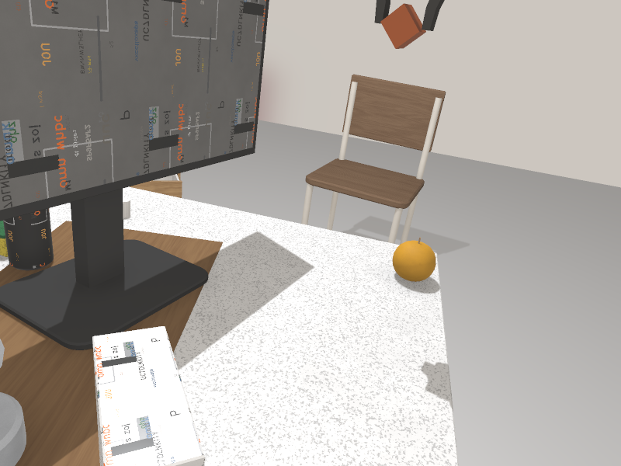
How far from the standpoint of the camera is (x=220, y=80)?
667 mm

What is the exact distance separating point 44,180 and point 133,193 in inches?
17.74

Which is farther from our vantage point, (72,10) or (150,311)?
(150,311)

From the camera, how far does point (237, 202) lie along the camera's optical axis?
9.156 ft

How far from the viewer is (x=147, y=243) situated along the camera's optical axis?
739mm

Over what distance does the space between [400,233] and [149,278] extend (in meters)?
2.21

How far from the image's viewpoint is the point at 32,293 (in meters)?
0.56

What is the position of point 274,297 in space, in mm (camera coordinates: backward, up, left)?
(-648, -90, 50)

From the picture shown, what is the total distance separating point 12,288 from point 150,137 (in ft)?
0.81

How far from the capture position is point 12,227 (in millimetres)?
593

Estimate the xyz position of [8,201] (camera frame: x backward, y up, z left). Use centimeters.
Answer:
(-45.2, 3.1, 29.4)

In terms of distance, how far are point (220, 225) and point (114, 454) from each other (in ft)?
2.20

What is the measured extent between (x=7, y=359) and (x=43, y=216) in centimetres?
20.5

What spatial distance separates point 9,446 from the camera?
35.6 centimetres

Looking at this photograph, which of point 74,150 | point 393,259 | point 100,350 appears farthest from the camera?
point 393,259

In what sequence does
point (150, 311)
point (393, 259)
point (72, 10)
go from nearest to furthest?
point (72, 10)
point (150, 311)
point (393, 259)

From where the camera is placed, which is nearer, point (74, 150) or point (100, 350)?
point (100, 350)

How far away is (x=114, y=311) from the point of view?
0.55m

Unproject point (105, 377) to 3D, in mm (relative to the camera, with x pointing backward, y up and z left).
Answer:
(-217, -68, 95)

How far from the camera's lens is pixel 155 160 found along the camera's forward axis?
1.988ft

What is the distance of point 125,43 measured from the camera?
51.2 cm

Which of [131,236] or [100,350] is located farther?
[131,236]

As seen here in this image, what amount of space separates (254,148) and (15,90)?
41.2 centimetres
